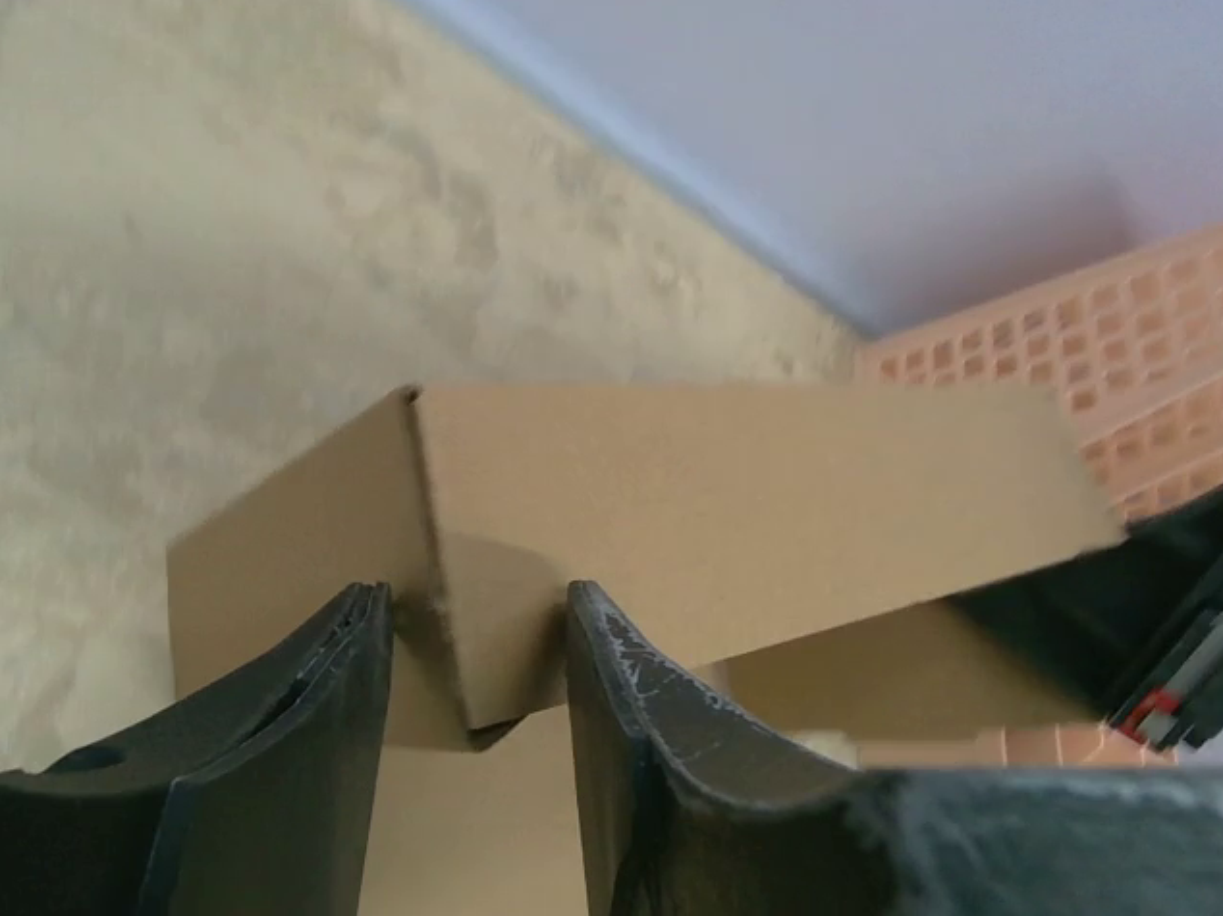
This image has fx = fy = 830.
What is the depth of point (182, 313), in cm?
30.7
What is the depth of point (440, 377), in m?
0.38
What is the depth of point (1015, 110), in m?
0.49
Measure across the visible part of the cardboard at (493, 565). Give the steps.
Real size ≈ 26.1 cm
Edges: (168, 565), (1040, 565)
Apparent size = 1040 − 168 = 872 px
